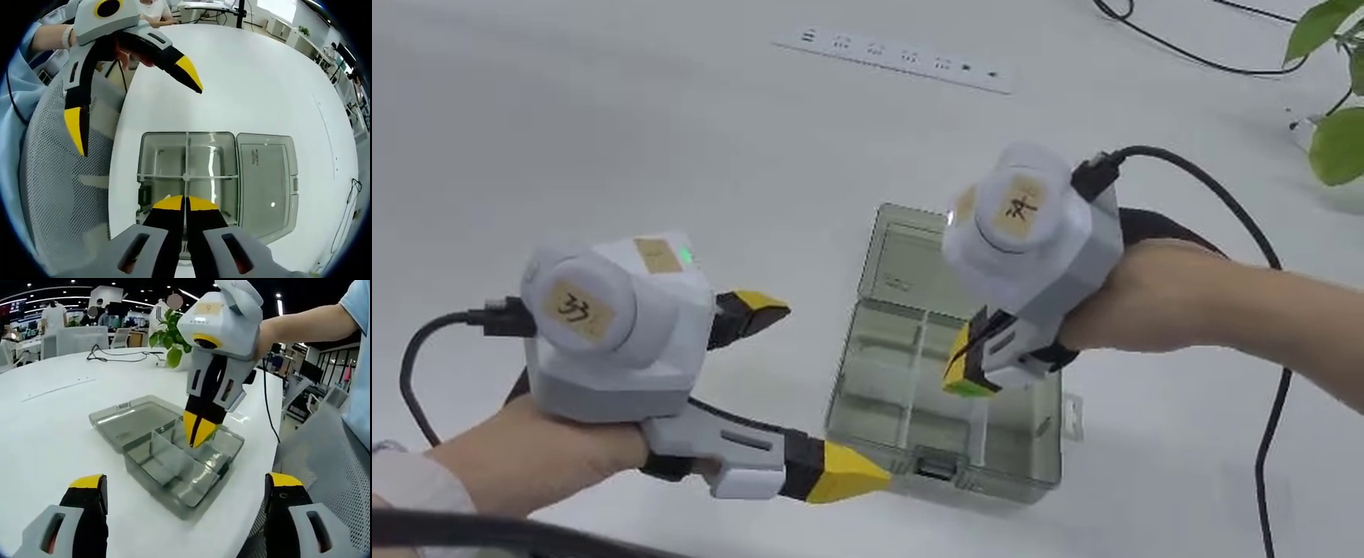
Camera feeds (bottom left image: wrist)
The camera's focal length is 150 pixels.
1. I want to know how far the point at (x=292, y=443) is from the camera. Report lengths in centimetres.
28.5 cm
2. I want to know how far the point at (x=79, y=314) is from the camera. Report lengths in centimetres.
333.3 cm
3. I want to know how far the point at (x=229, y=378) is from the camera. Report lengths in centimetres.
15.9 cm
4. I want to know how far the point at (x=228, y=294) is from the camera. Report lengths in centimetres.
9.2 cm
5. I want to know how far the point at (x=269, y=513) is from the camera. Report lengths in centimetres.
6.3 cm
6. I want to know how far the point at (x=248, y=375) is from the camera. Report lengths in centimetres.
15.1 cm
